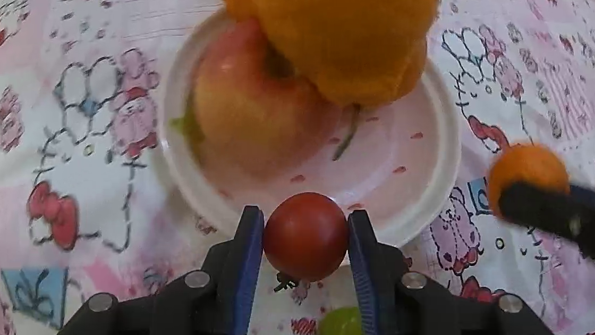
Is the cherry tomato at (306, 234) narrow enough for the jaws at an opening of 6.8 cm? Answer: yep
For reaching the cherry tomato at (306, 234), does the apple go up or down in the picture? Answer: down
Is the pink cartoon-print cloth at (58, 203) to the left or right of the cherry tomato at (306, 234) in the image? Answer: left
Could you check if the apple is to the left or right of the pink cartoon-print cloth at (58, 203) in this image? Answer: right
Relative to the photo, should the apple be pushed down or up so it arrives at the pink cartoon-print cloth at (58, 203)? Answer: down
